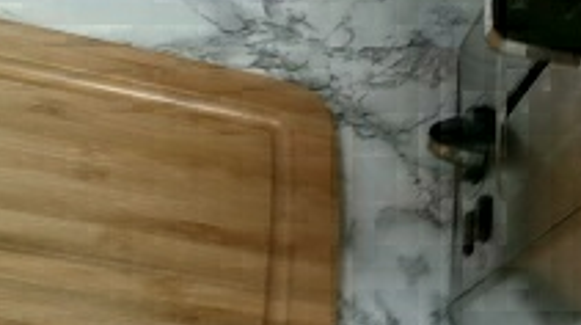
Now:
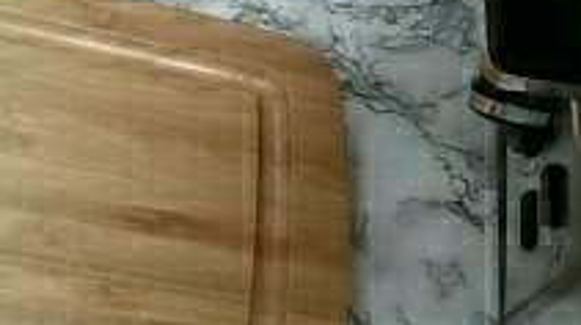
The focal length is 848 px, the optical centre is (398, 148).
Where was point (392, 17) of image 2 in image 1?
[377, 58]
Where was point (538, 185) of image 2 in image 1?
[475, 208]
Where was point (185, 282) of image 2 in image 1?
[218, 277]
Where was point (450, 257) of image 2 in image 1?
[417, 252]
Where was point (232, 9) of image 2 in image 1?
[251, 56]
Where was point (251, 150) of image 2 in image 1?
[266, 175]
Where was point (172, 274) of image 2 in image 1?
[208, 271]
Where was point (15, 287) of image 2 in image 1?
[98, 282]
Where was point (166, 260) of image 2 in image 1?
[204, 261]
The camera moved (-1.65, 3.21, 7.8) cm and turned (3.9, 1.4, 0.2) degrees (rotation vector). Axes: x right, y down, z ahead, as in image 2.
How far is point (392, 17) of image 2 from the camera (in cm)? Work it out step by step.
In image 1: (377, 58)
Lens distortion: small
Without the rotation = (377, 58) rotated by (-3.9, -1.4, -0.2) degrees = (356, 116)
Parallax in y = 116 - 17 = 99 px
Pixels from centre = 116 - 148 = -32 px
Depth = (focal length * move down - pixels from centre * move ahead) / parallax = (848 * 3.21 - (-32) * 7.8) / 99 = (2722.08 - (-249.6)) / 99 = 2971.68 / 99 = 30.0 cm
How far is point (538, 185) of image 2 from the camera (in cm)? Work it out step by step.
In image 1: (475, 208)
Lens distortion: small
Without the rotation = (475, 208) rotated by (-3.9, -1.4, -0.2) degrees = (455, 266)
Parallax in x = 455 - 538 = -83 px
Pixels from centre = 455 - 398 = 57 px
Depth = (focal length * move right - pixels from centre * move ahead) / parallax = (848 * (-1.65) - 57 * 7.8) / (-83) = (-1399.2 - 444.6) / (-83) = -1843.8 / (-83) = 22.2 cm
